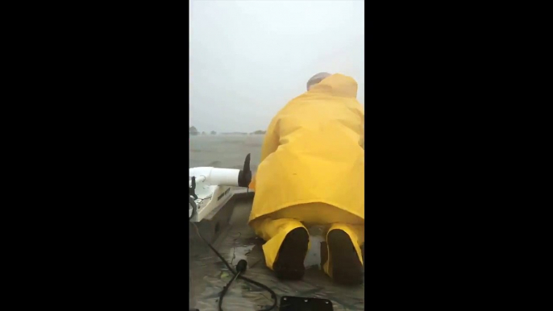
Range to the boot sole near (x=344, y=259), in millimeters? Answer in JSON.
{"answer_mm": 1999}

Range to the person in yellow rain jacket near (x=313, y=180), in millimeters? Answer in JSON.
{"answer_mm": 2024}

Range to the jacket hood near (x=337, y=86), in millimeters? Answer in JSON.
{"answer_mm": 2044}

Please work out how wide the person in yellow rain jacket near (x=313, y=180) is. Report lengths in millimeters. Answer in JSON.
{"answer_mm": 561}

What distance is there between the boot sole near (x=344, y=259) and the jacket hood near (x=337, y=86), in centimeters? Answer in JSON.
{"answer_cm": 88.6}

